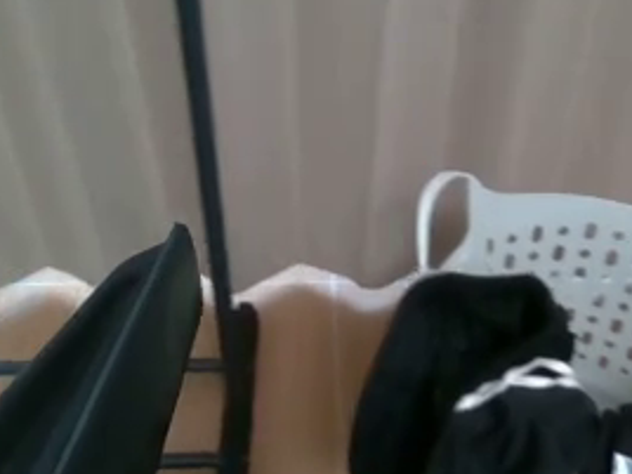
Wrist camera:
> Which is nearer in depth, the spot at (593,255) or the spot at (262,211)? Answer in JSON.
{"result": "spot at (593,255)"}
> Which is nearer in depth, the spot at (543,15) or the spot at (378,402)? Answer in JSON.
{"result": "spot at (378,402)"}
> Which is nearer in depth, the spot at (619,15) or the spot at (38,182)? Answer in JSON.
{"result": "spot at (619,15)"}
> Estimate the camera's range to the spot at (102,104). Measure in centimeters. Answer in JSON.
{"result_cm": 109.1}
